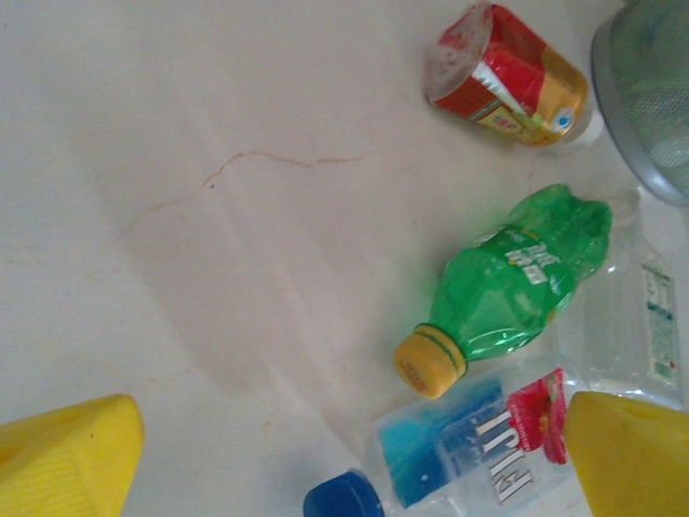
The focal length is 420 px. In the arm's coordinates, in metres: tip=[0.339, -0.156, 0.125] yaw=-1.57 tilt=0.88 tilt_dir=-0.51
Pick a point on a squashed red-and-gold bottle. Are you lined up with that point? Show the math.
Squashed red-and-gold bottle: pixel (506, 75)
Going straight down, the gripper lands at: (228, 400)
Error right in the image ≈ 0.133 m
Error up in the image ≈ 0.176 m
Image right, in the arm's axes = (cos(yaw), sin(yaw)) = (cos(-1.57), sin(-1.57)) = (0.001, -1.000)
Image up, in the arm's axes = (-sin(yaw), cos(yaw)) = (1.000, 0.001)
Move = error right × image right + error up × image up = 0.133 × (0.001, -1.000) + 0.176 × (1.000, 0.001) = (0.176, -0.133) m
Target = tip + move = (0.339, -0.156) + (0.176, -0.133) = (0.515, -0.289) m
Length of the move = √(0.176² + (-0.133)²) = 0.221 m
Lined up (within 0.02 m)? 0.221 ≥ 0.02, so no
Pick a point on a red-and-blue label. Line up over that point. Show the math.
Red-and-blue label: pixel (474, 442)
Going straight down, the gripper lands at: (228, 400)
Error right in the image ≈ 0.089 m
Error up in the image ≈ -0.017 m
Image right, in the arm's axes = (cos(yaw), sin(yaw)) = (cos(-1.57), sin(-1.57)) = (0.001, -1.000)
Image up, in the arm's axes = (-sin(yaw), cos(yaw)) = (1.000, 0.001)
Move = error right × image right + error up × image up = 0.089 × (0.001, -1.000) + (-0.017) × (1.000, 0.001) = (-0.017, -0.089) m
Target = tip + move = (0.339, -0.156) + (-0.017, -0.089) = (0.322, -0.245) m
Length of the move = √((-0.017)² + (-0.089)²) = 0.091 m
Lined up before moving (within 0.02 m)? 0.091 ≥ 0.02, so no
